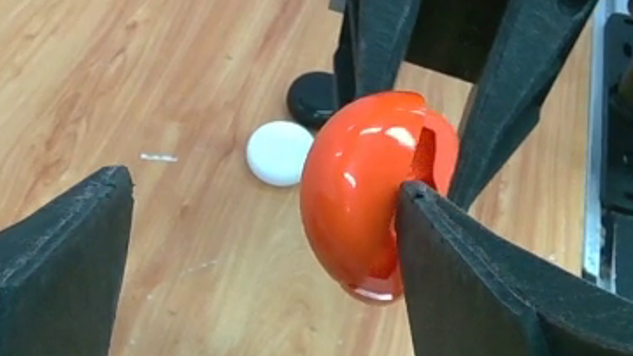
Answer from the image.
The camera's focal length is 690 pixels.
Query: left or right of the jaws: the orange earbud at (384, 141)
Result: Right
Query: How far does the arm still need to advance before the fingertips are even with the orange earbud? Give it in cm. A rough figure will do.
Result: 1 centimetre
